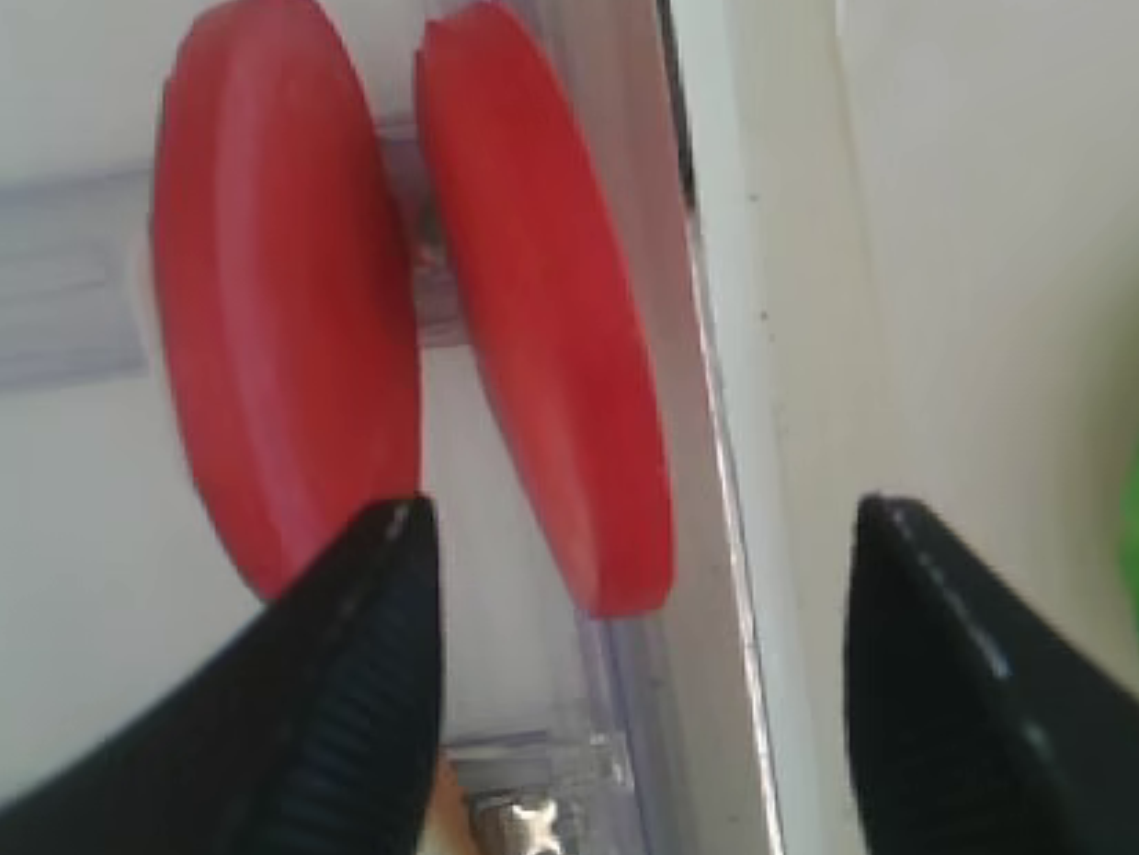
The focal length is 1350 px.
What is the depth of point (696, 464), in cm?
22.7
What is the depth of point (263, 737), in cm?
7.8
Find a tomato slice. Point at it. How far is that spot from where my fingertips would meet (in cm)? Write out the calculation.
Where the fingertips would meet: pixel (648, 551), depth ≈ 12.1 cm
Tomato slice: pixel (539, 266), depth ≈ 13.8 cm
Forward = object depth - fingertip depth = 13.8 - 12.1 = 1.7 cm
Right of the fingertips ≈ -1.1 cm
Down from the fingertips ≈ -2.5 cm
Straight-line distance = √(forward² + right² + down²) = √(1.7² + (-1.1)² + (-2.5)²) = 3.2 cm
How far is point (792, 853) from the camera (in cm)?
24.6
